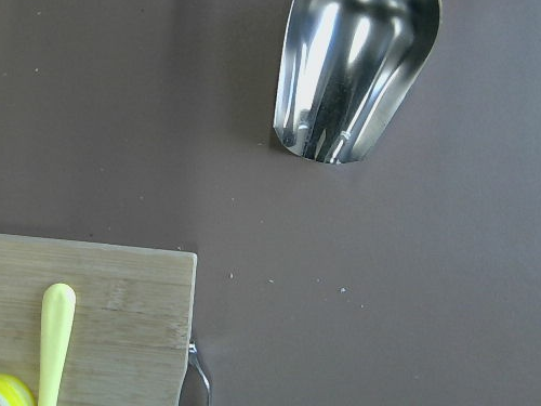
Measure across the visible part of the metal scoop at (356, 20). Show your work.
Physical span ≈ 9.6 cm
Opposite edges: (291, 4), (436, 40)
Span in pixels = √((436 - 291)² + (40 - 4)²) = 149 px
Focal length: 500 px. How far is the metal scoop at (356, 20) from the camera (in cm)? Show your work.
Distance = focal length × physical span / span in pixels = 500 × 9.6 / 149 = 32.2 cm
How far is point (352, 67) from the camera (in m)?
0.34
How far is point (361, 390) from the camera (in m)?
0.36
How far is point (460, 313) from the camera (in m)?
0.36
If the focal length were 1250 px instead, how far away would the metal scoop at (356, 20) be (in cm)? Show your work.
Distance = focal length × physical span / span in pixels = 1250 × 9.6 / 149 = 80.5 cm
